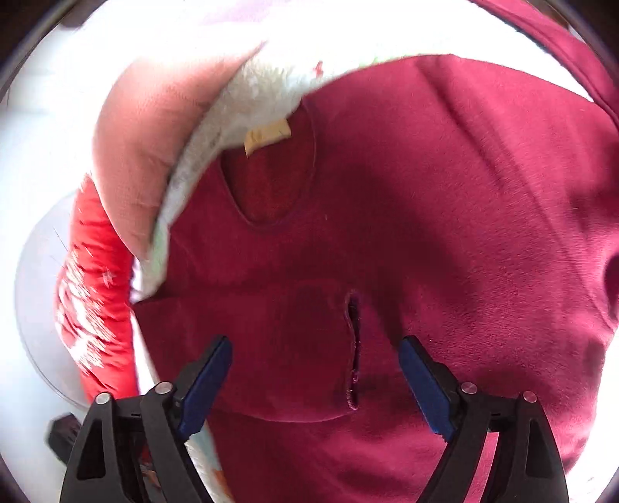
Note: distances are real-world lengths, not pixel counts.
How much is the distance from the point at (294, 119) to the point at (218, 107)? approx. 17.1 centimetres
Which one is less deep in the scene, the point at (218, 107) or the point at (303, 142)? the point at (303, 142)
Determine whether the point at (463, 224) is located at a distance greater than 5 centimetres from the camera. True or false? true
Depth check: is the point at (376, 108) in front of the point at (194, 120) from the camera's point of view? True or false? true
